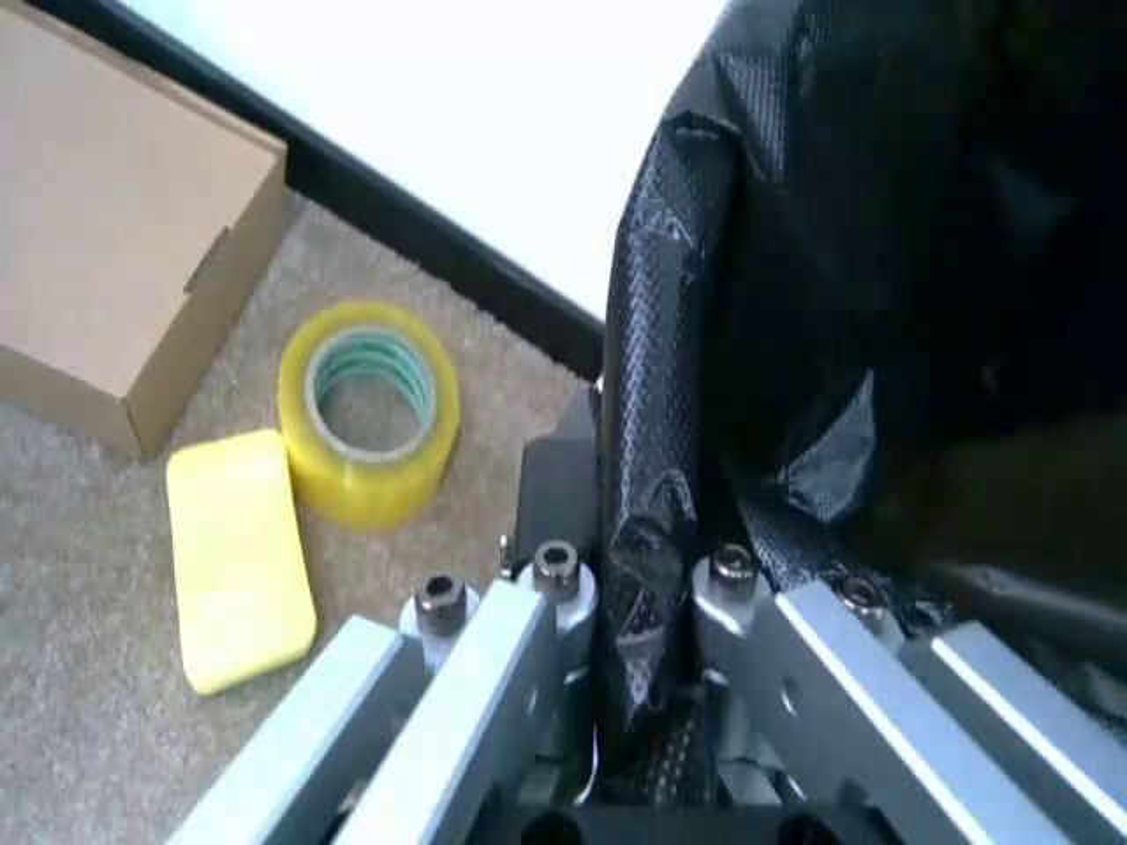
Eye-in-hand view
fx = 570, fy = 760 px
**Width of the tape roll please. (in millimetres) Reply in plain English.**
The span of the tape roll from edge to edge is 118mm.

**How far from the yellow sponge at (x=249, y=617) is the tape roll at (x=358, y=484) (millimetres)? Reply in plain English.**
The tape roll at (x=358, y=484) and the yellow sponge at (x=249, y=617) are 84mm apart.

